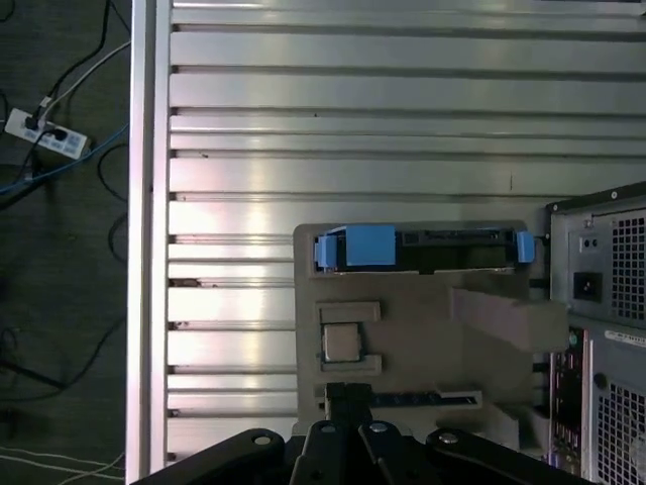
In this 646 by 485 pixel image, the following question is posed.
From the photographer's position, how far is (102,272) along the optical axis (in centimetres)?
118.8

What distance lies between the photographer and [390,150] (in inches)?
14.87

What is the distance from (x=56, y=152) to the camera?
1.19m

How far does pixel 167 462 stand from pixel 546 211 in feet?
1.40

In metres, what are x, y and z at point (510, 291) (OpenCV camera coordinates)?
(0.177, 0.041, 0.372)

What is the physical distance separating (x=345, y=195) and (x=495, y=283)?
0.16m

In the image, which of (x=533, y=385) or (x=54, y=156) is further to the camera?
(x=54, y=156)

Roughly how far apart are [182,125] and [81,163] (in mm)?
1024

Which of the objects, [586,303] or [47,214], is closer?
[586,303]

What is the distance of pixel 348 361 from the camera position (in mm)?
354

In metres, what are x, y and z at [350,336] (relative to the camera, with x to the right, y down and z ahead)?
(0.027, 0.079, 0.355)

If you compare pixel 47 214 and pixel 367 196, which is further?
pixel 47 214

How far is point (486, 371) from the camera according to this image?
36.7cm

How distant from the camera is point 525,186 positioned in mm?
379

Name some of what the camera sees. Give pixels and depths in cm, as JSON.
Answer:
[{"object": "small silver chip", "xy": [341, 344], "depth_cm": 35.4}, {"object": "disk", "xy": [425, 244], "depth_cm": 21.9}]

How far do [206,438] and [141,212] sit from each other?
21.6cm

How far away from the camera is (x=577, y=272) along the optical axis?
0.35 meters

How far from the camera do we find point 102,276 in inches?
46.77
